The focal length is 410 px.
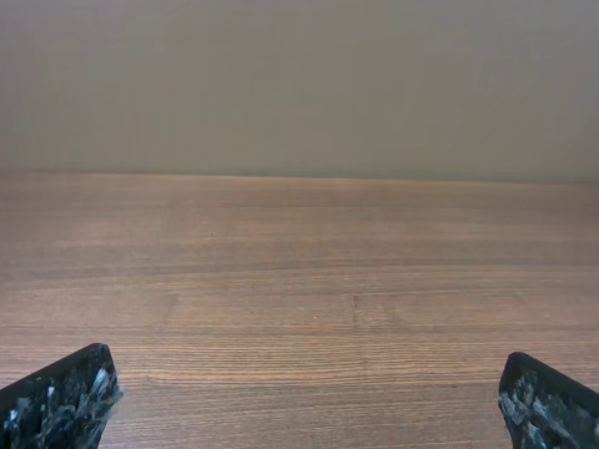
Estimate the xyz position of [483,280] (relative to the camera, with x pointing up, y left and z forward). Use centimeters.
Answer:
(-5.8, -19.2, 41.4)

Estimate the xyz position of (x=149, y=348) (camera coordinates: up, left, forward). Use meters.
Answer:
(-0.098, 0.118, 0.321)

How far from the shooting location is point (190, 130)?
0.594 m

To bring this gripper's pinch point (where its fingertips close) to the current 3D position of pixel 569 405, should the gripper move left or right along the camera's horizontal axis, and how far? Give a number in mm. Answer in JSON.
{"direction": "right", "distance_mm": 46}

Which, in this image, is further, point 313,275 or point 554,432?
point 313,275

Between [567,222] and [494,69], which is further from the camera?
[494,69]

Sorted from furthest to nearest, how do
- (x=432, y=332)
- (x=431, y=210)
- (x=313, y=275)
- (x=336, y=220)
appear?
1. (x=431, y=210)
2. (x=336, y=220)
3. (x=313, y=275)
4. (x=432, y=332)

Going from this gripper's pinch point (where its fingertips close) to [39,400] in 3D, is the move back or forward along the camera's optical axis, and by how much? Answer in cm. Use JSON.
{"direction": "back", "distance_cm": 2.5}

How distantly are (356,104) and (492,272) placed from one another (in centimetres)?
30.2

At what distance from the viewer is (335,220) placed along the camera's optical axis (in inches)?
20.11

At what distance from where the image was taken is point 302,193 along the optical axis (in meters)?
0.572

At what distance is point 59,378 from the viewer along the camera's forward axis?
0.076 meters

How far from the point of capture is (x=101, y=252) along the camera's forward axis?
1.420 feet

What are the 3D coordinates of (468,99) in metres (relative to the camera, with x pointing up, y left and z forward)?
(0.185, -0.249, 0.584)

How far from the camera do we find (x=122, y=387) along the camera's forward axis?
289mm

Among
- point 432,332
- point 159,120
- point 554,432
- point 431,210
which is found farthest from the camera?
point 159,120

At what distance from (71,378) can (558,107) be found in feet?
2.315

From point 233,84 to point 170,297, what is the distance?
324 millimetres

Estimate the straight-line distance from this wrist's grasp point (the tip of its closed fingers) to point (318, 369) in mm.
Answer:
226

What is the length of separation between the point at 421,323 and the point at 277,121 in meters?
0.365

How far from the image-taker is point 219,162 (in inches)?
24.45

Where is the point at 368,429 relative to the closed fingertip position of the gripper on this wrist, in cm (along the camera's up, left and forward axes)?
(-10.3, -4.4, 17.1)

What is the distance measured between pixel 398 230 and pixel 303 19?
300 mm

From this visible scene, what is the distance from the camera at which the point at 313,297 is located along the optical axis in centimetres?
38.2

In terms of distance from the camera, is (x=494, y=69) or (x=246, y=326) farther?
(x=494, y=69)

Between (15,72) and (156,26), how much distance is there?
0.660ft

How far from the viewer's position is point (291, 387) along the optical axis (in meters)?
0.294
